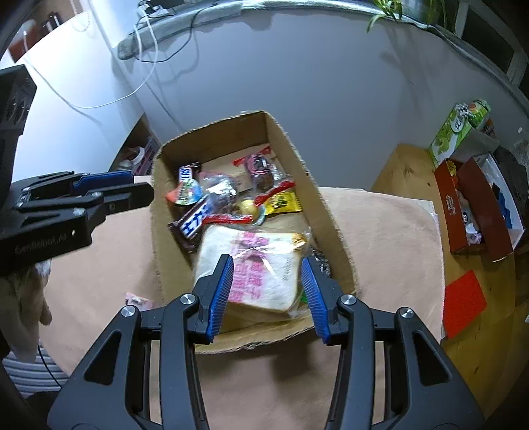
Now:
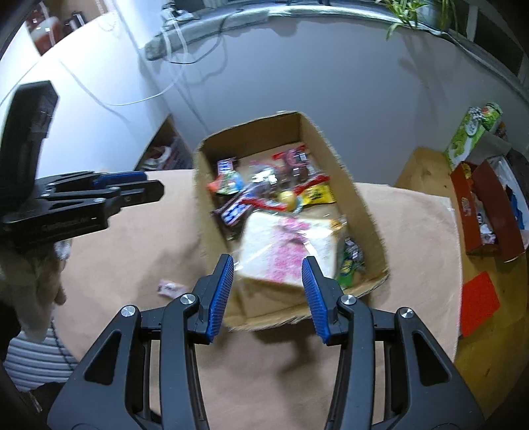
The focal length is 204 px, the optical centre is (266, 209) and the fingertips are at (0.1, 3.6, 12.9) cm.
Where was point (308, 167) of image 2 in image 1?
[272, 172]
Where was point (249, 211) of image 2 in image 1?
[206, 225]
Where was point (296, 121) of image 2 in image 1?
[262, 121]
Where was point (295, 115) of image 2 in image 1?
[260, 115]
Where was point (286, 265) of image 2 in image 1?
[244, 284]
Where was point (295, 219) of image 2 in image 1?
[254, 234]
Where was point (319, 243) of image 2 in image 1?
[279, 260]
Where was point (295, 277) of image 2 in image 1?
[254, 297]
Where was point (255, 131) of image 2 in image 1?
[218, 133]
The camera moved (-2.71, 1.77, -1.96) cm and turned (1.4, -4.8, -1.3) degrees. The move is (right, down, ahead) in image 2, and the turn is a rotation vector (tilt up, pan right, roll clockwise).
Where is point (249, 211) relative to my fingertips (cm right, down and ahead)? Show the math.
Match in image 1: (206, 225)
Lens distortion: small
Corrected for the turn = (206, 225) rotated by (-1.4, 4.8, 1.3) degrees = (224, 228)
Shift in x = 224 - 249 = -25 px
Pixels from centre = 224 - 266 = -42 px
Depth = (focal length * move right - pixels from centre * move ahead) / shift = (204 * (-2.71) - (-42) * (-1.96)) / (-25) = (-552.84 - 82.32) / (-25) = -635.16 / (-25) = 25.4 cm
Right of the camera = (x - centre x) * depth / focal length = (249 - 266) * 25.4 / 204 = -2.1 cm
Down from the camera = (y - centre y) * depth / focal length = (211 - 209) * 25.4 / 204 = 0.2 cm
Offset = (right, down, depth) - fingertips = (-2.1, 0.2, 25.4) - (0.1, 3.6, 12.9) = (-2.2, -3.4, 12.5) cm
Would closing now pinch that exact spot? no
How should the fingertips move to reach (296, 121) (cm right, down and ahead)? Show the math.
Match in image 1: (262, 121)
Lens distortion: too large to triangulate
Estimated depth ~ 28.5 cm
Right of the camera ~ 4.6 cm
Down from the camera ~ -13.2 cm
Offset = (right, down, depth) - fingertips = (4.6, -13.2, 28.5) - (0.1, 3.6, 12.9) = (4.5, -16.8, 15.6) cm
Would closing now pinch that exact spot? no
